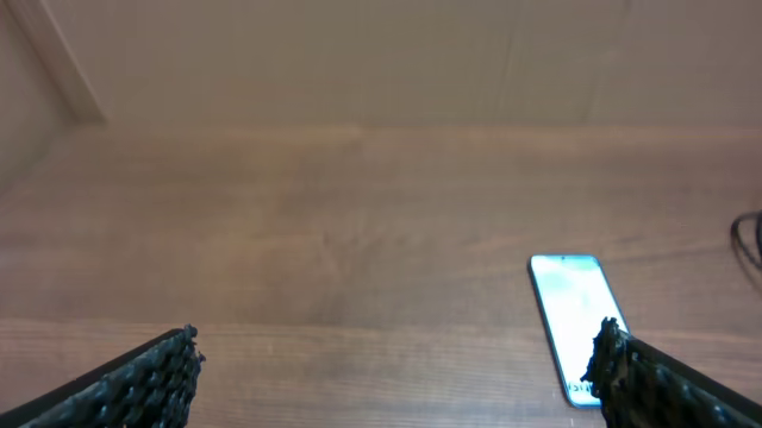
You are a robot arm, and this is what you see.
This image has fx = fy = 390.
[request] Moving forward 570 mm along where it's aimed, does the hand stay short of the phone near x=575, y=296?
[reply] No.
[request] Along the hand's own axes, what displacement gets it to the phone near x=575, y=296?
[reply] Right by 198 mm, down by 177 mm and forward by 247 mm.
